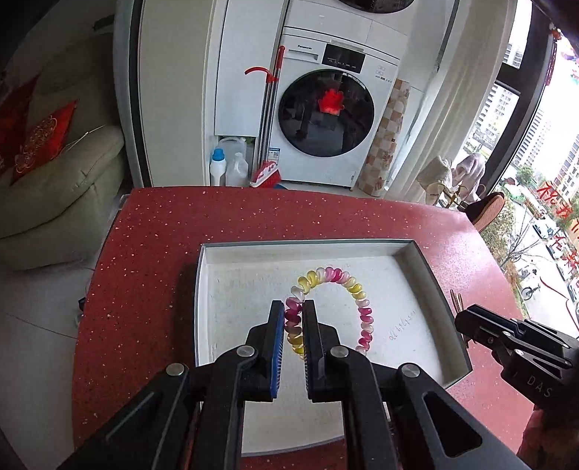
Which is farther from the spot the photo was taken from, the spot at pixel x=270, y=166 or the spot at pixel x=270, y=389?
I think the spot at pixel x=270, y=166.
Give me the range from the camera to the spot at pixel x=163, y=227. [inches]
The camera is 11.5 inches from the spot at pixel x=163, y=227.
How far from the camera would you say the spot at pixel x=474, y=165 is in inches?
I'd say 26.1 inches.
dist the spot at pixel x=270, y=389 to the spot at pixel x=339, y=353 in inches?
Somewhere around 1.1 inches.
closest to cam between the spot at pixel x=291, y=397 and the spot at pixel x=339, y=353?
It looks like the spot at pixel x=339, y=353 is nearer.
